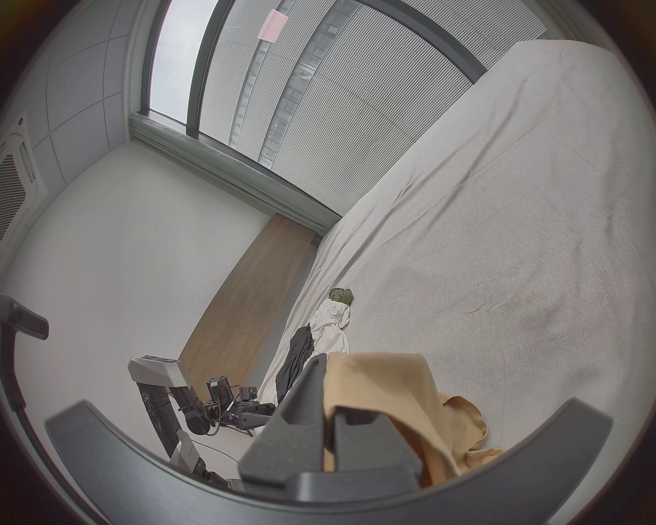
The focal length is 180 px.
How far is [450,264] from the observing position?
28.8 centimetres

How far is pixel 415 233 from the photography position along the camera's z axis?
43.1 cm

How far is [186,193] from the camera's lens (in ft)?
3.972

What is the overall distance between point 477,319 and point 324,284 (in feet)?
2.326

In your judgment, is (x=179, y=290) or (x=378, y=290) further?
(x=179, y=290)

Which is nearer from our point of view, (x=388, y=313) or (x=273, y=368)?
(x=388, y=313)

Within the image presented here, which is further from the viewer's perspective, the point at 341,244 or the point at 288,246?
the point at 288,246

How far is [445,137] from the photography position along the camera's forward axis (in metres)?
0.510

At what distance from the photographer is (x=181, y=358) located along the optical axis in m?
0.707

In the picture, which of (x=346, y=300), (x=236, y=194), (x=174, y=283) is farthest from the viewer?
(x=236, y=194)

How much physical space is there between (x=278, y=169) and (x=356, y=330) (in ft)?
4.566

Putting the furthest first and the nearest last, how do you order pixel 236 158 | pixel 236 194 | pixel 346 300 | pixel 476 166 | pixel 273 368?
pixel 236 194 → pixel 236 158 → pixel 273 368 → pixel 346 300 → pixel 476 166

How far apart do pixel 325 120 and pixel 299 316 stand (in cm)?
123.8

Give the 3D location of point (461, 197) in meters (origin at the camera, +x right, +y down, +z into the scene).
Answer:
(0.305, -0.149, 0.327)

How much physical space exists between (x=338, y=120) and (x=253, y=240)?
1.068 m

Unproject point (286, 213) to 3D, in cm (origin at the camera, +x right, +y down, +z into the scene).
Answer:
(-34.6, -41.8, 145.2)

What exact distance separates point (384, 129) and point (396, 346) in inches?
46.91

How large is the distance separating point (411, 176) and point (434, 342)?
63.2 cm

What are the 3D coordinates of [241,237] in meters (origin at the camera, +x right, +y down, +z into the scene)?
(-0.680, -0.206, 1.305)

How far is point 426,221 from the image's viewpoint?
0.411 metres

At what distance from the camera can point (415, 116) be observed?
79.9 cm

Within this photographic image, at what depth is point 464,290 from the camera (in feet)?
0.780

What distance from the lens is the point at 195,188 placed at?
1.281m
